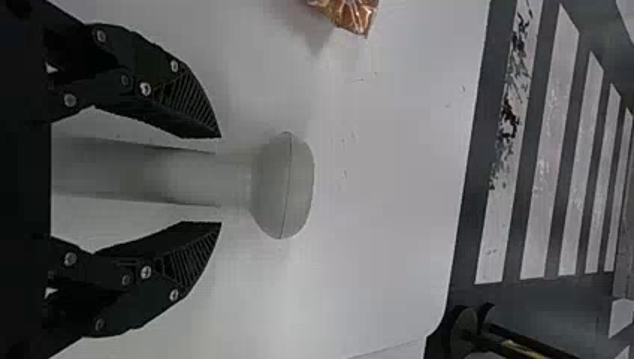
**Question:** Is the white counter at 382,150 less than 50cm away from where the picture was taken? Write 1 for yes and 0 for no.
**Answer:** 1

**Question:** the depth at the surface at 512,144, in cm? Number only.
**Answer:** 225

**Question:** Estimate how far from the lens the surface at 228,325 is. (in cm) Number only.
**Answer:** 24

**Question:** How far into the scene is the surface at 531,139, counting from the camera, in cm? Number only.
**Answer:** 245

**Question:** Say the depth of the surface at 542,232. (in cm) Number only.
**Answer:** 275

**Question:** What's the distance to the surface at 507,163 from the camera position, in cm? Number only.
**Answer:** 223

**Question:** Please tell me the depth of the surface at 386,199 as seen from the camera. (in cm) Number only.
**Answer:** 34

